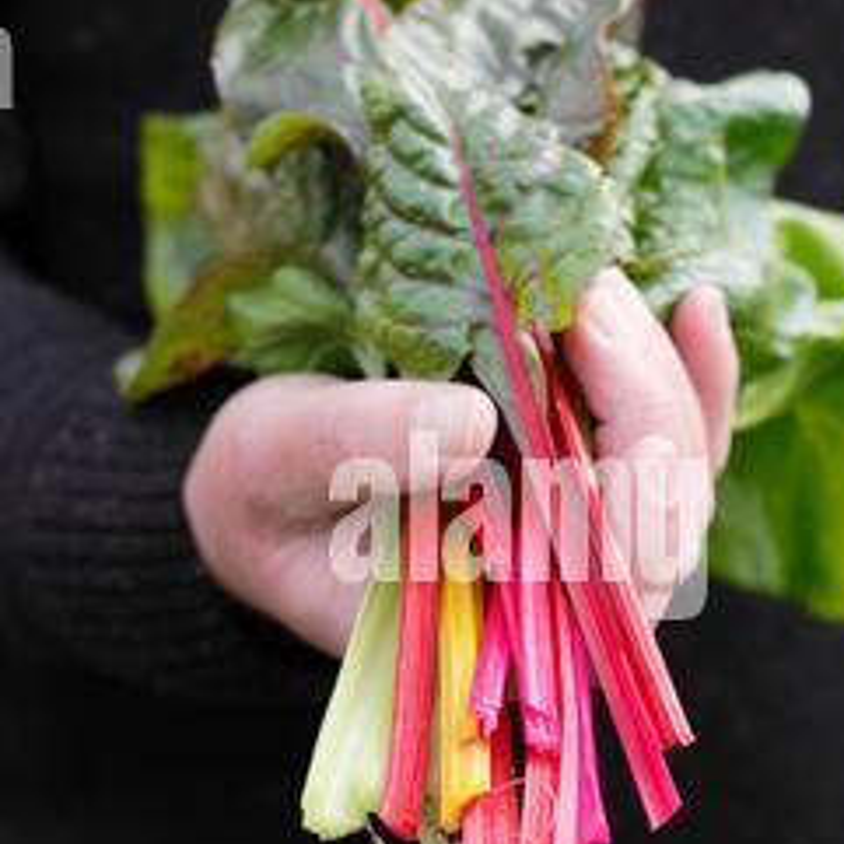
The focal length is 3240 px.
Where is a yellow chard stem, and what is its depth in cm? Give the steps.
Location: (460, 691)
Endpoints: (453, 831), (460, 541)
Size in pixels = sqrt((460 - 453)**2 + (831 - 541)**2) = 290 px
Actual size ~ 9.0 cm
Distance from the camera = focal length * actual size / size in pixels = 3240 * 9.0 / 290 = 100.6 cm
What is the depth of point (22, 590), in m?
1.232
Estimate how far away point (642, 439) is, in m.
0.991
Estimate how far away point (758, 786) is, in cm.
137.3
